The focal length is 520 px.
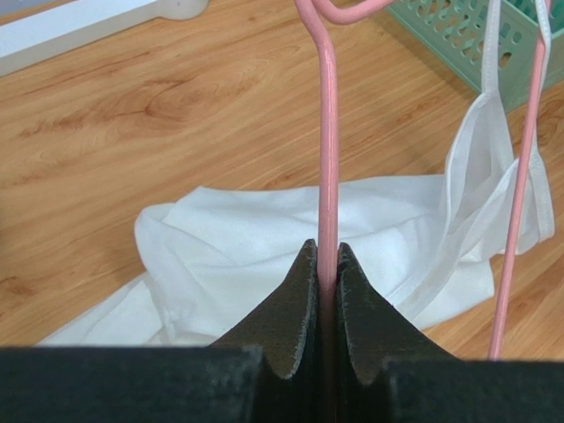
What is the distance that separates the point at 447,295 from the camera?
0.336 meters

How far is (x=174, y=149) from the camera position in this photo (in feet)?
1.292

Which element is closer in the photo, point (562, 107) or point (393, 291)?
point (393, 291)

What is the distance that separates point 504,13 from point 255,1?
0.230m

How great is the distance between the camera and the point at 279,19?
0.481 metres

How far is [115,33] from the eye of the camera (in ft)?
1.477

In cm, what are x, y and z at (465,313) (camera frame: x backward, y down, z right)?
(-34.5, 7.0, 12.6)

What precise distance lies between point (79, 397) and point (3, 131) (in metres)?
0.405

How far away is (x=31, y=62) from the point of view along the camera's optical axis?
418 millimetres

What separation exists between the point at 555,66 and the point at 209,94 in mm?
304

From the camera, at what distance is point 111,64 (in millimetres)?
431

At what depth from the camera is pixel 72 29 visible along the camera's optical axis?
421 millimetres

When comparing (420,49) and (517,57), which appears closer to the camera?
(517,57)

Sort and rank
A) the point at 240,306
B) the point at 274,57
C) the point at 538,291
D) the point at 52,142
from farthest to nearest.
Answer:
the point at 274,57 > the point at 52,142 > the point at 538,291 > the point at 240,306

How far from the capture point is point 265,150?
1.317 ft

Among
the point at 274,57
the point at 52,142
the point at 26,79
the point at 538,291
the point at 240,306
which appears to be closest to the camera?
the point at 240,306

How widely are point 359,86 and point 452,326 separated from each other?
220 mm

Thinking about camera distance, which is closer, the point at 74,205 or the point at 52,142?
the point at 74,205

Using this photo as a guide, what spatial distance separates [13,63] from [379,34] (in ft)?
1.029

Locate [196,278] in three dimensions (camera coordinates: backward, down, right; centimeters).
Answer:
(-31.4, 3.9, -5.0)

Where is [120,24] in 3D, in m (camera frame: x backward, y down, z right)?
(-0.445, -0.159, -0.135)

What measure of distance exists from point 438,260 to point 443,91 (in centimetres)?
19.3

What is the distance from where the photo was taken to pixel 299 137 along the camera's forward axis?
1.350 ft
